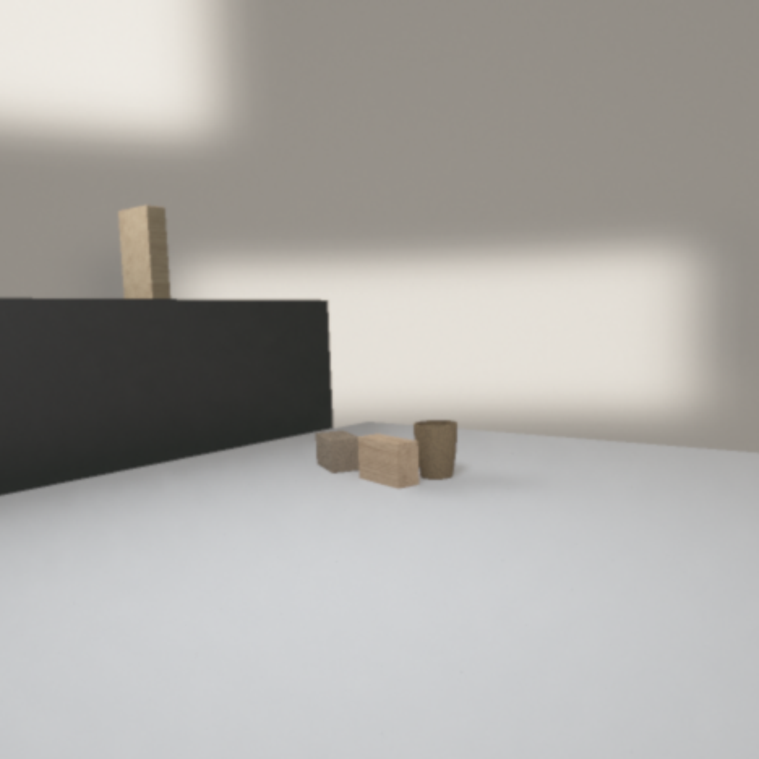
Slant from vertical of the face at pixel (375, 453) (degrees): 0°
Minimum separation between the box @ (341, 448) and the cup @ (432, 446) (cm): 8.9 cm
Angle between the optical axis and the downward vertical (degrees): 85°
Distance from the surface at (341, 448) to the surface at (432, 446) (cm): 14.5 cm
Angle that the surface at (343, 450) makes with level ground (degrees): 90°
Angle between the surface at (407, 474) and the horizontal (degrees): 90°
